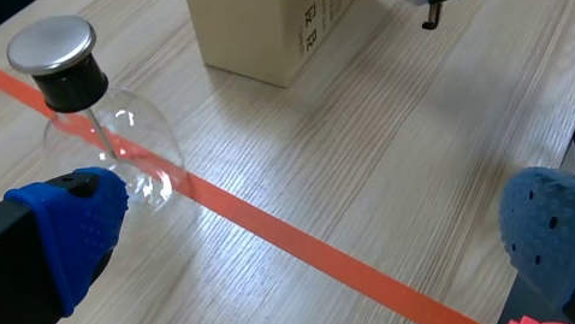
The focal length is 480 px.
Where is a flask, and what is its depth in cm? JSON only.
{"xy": [102, 125], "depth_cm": 30.3}
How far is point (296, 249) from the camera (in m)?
0.342
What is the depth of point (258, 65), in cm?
43.2
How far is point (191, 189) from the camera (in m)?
0.381
